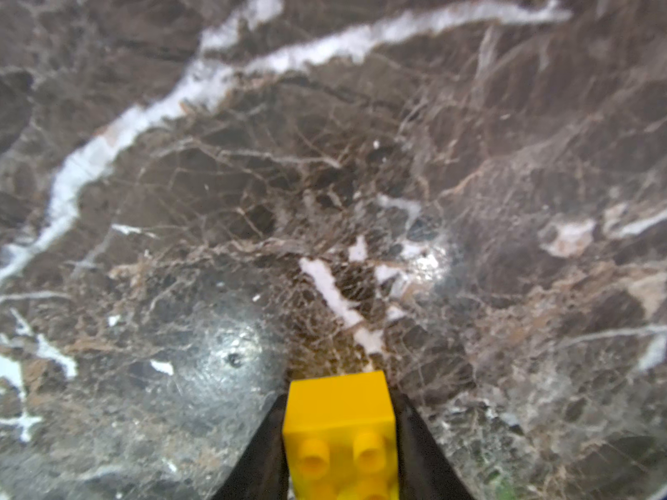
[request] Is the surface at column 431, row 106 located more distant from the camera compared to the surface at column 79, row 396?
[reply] No.
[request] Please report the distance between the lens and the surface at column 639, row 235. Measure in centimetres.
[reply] Approx. 9 cm.
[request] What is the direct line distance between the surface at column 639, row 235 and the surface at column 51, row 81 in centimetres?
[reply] Approx. 17 cm.
